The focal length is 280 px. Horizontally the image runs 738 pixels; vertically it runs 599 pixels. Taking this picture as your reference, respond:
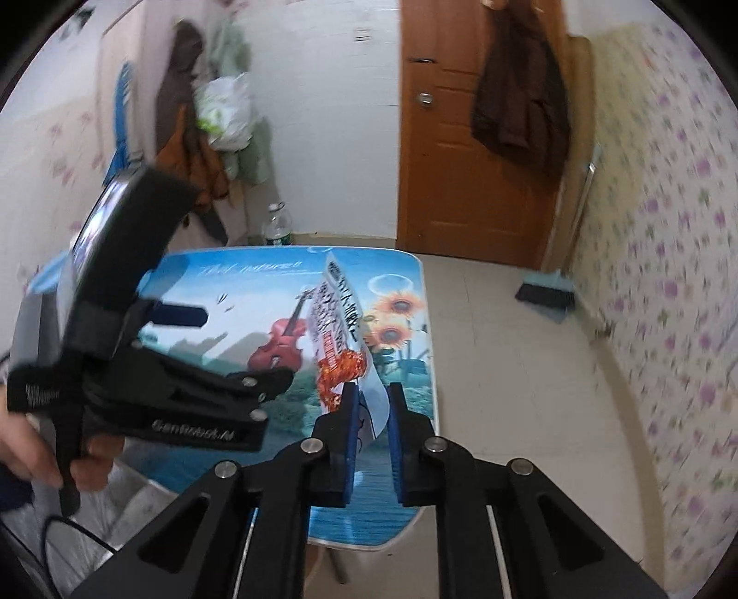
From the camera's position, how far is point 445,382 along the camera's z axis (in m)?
0.903

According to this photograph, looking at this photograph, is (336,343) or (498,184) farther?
(498,184)

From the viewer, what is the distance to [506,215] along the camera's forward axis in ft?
4.578

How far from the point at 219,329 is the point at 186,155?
1099 millimetres

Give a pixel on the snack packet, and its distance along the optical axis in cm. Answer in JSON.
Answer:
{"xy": [343, 341], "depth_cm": 15.7}

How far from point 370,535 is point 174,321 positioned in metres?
0.201

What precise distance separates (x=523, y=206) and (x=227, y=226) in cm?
173.9

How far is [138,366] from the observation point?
0.295 feet

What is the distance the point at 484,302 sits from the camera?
127.0 cm

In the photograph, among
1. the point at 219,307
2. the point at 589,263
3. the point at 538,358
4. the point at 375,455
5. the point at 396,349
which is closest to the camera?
the point at 375,455

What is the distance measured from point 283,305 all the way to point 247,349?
0.069 metres

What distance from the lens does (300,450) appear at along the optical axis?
0.240 ft

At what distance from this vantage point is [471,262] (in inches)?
62.04

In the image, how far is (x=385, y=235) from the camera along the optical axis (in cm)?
165.3

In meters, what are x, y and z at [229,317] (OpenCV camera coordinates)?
(-0.144, 0.002, 0.265)

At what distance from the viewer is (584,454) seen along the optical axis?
0.617 m

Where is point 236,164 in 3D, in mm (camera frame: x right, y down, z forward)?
(-682, -771, 1171)

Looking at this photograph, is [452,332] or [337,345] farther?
[452,332]
